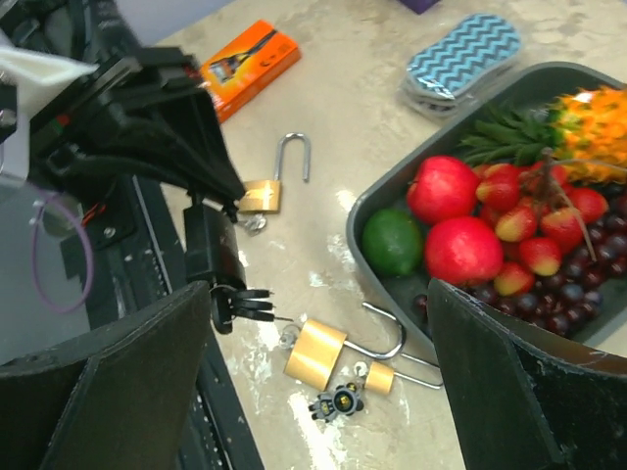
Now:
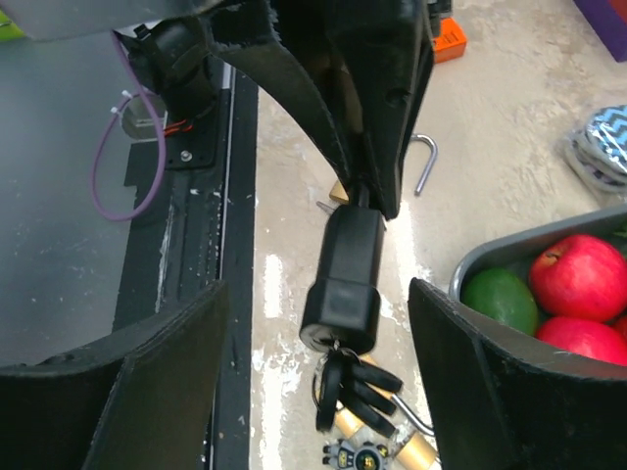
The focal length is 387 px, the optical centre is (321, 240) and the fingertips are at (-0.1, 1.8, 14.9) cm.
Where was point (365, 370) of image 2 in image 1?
[244, 293]
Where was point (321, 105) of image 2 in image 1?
[139, 164]
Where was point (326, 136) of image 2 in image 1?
[160, 175]
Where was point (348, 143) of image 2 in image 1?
[175, 173]
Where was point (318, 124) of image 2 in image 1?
[150, 172]
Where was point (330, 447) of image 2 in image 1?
[314, 405]
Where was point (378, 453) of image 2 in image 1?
[349, 390]
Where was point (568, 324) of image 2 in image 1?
[440, 228]
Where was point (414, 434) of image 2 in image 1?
[372, 363]
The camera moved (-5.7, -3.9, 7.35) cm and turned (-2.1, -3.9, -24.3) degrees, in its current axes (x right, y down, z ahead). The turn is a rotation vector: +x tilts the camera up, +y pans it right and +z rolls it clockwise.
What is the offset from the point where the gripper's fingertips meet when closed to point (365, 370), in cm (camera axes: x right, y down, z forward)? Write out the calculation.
Same point in image 1: (244, 293)
Lens distortion: small
Without the rotation = (244, 293) rotated by (2.1, 3.9, 24.3) degrees = (259, 248)
Parallax in y = 248 - 370 = -122 px
Pixels from centre = 248 - 240 = 8 px
Depth = (focal length * move down - pixels from centre * move ahead) / parallax = (387 * (-3.9) - 8 * 7.35) / (-122) = (-1509.3 - 58.8) / (-122) = -1568.1 / (-122) = 12.9 cm
Right of the camera = (x - centre x) * depth / focal length = (365 - 321) * 12.9 / 387 = 1.5 cm
Down from the camera = (y - centre y) * depth / focal length = (370 - 240) * 12.9 / 387 = 4.3 cm
Offset = (right, down, depth) - fingertips = (1.5, 4.3, 12.9) - (-0.1, 1.8, 14.9) = (1.6, 2.5, -2.0) cm
Between the fingers? maybe
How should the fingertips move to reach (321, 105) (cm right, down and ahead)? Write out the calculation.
Same point in image 1: (139, 164)
Lens distortion: small
Without the rotation = (139, 164) rotated by (2.1, 3.9, 24.3) degrees = (217, 90)
Parallax in x = 217 - 321 = -104 px
Pixels from centre = 217 - 321 = -104 px
Depth = (focal length * move right - pixels from centre * move ahead) / parallax = (387 * (-5.7) - (-104) * 7.35) / (-104) = (-2205.9 - (-764.4)) / (-104) = -1441.5 / (-104) = 13.9 cm
Right of the camera = (x - centre x) * depth / focal length = (321 - 321) * 13.9 / 387 = 0.0 cm
Down from the camera = (y - centre y) * depth / focal length = (105 - 240) * 13.9 / 387 = -4.8 cm
Offset = (right, down, depth) - fingertips = (0.0, -4.8, 13.9) - (-0.1, 1.8, 14.9) = (0.1, -6.6, -1.0) cm
Between the fingers? no
